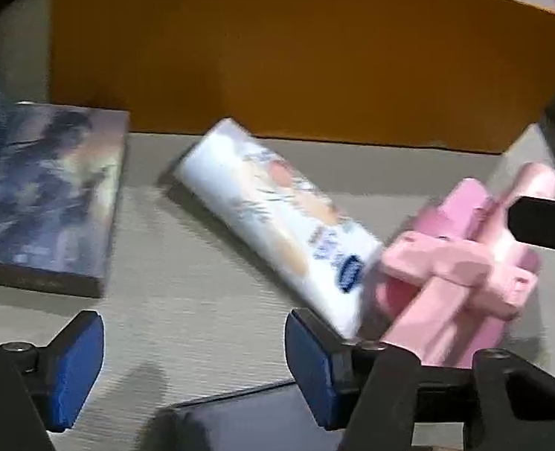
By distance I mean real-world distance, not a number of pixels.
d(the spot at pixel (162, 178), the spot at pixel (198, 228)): 3.1 centimeters
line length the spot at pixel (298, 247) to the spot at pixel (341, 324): 4.1 centimeters
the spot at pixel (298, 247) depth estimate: 25.0 centimeters
